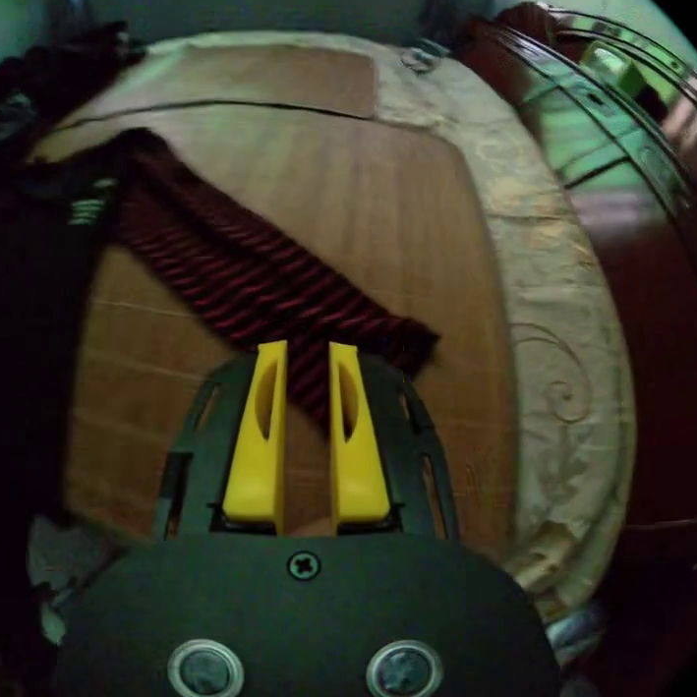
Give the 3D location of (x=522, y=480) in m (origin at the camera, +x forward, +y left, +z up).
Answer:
(0.303, -0.237, -0.170)

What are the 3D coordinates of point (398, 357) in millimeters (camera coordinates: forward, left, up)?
(327, -60, -10)

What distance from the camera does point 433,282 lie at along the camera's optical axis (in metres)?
0.385

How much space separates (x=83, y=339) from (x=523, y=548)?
0.645 m

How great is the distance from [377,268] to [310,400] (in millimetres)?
203

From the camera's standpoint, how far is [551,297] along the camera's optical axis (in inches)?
15.69

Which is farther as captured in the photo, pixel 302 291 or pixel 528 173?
pixel 528 173

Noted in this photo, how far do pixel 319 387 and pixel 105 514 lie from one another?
0.291 m

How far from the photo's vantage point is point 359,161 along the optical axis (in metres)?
0.458

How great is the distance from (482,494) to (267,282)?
0.373 meters

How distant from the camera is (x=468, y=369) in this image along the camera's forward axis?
34.5 centimetres

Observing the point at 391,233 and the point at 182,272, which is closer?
the point at 182,272

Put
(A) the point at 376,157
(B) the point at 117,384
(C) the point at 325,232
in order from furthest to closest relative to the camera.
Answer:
(A) the point at 376,157, (C) the point at 325,232, (B) the point at 117,384

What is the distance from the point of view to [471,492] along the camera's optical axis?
0.288 metres

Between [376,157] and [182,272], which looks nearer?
[182,272]

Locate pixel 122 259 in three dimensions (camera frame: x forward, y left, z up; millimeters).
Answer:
(291, 314, 132)

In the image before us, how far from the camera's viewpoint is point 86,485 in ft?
0.632

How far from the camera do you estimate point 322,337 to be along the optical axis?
31.6cm

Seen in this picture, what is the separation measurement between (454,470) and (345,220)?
1.221 feet

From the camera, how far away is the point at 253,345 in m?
0.296

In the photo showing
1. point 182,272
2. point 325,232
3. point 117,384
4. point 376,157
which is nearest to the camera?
point 117,384

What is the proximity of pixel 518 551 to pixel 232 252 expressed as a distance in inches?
21.78

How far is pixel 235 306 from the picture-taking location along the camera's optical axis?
0.306m
